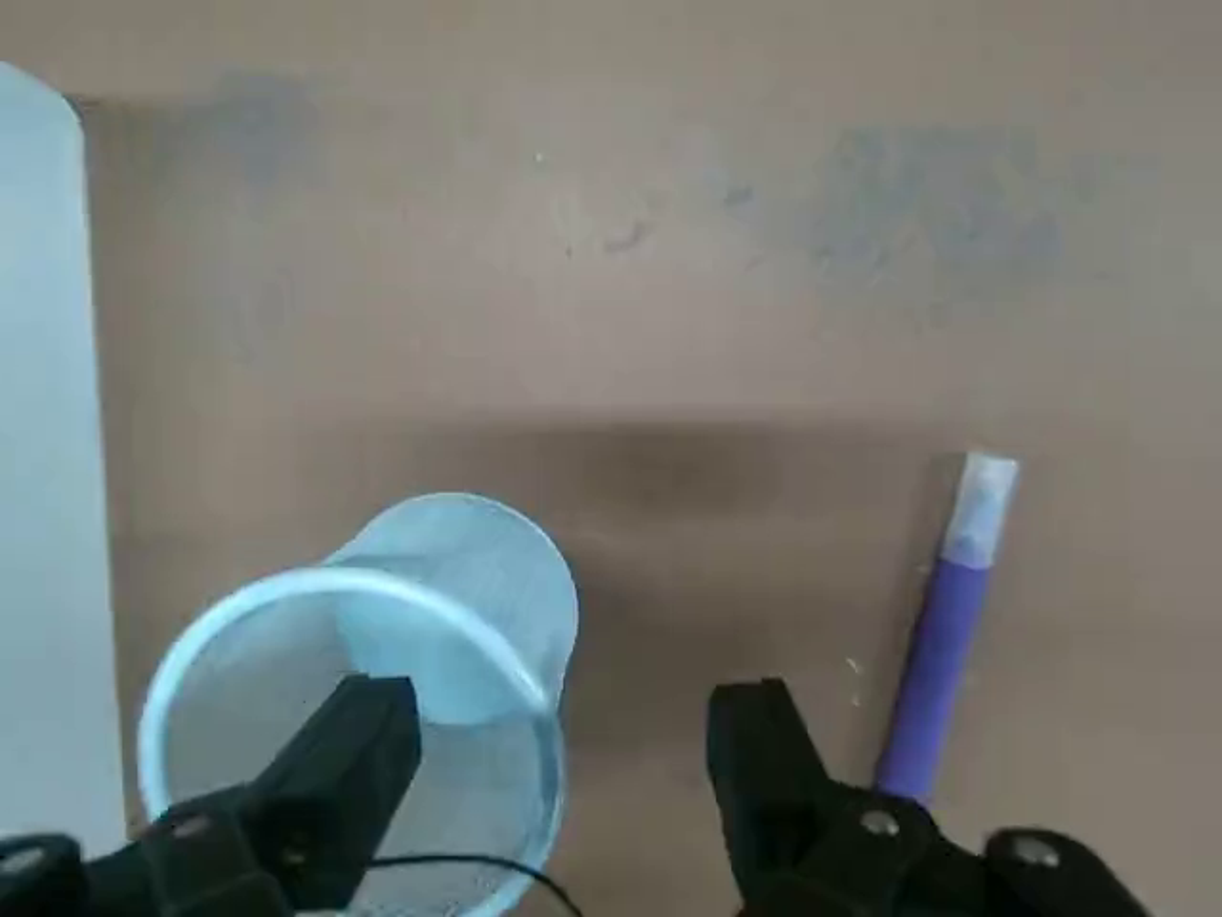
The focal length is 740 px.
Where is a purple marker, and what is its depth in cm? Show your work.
Location: (905, 772)
Edge pixels: (920, 618), (972, 632)
Size in the image = √((972 - 920)² + (632 - 618)²) = 54 px
Physical size ≈ 1.7 cm
Distance from the camera = focal length · physical size / size in the image = 740 · 1.7 / 54 = 23.3 cm
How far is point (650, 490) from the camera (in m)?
0.241
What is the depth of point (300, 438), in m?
0.240
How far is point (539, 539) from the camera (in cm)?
24.1
